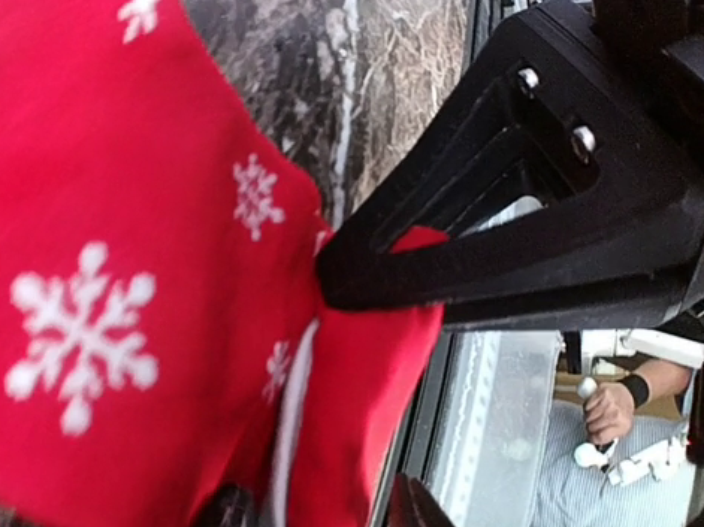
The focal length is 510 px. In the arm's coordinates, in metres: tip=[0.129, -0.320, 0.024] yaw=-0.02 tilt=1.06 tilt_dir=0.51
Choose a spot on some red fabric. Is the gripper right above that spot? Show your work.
Red fabric: pixel (57, 166)
Going straight down, the gripper lands at: (320, 499)
Error right in the image ≈ -0.044 m
Error up in the image ≈ 0.060 m
Image right, in the arm's axes = (cos(yaw), sin(yaw)) = (cos(-0.02), sin(-0.02)) = (1.000, -0.020)
Image up, in the arm's axes = (-sin(yaw), cos(yaw)) = (0.020, 1.000)
Move = error right × image right + error up × image up = -0.044 × (1.000, -0.020) + 0.060 × (0.020, 1.000) = (-0.043, 0.061) m
Target = tip + move = (0.129, -0.320) + (-0.043, 0.061) = (0.086, -0.259) m
Length of the move = √((-0.043)² + 0.061²) = 0.075 m
Lined up (within 0.02 m)? 0.075 ≥ 0.02, so no
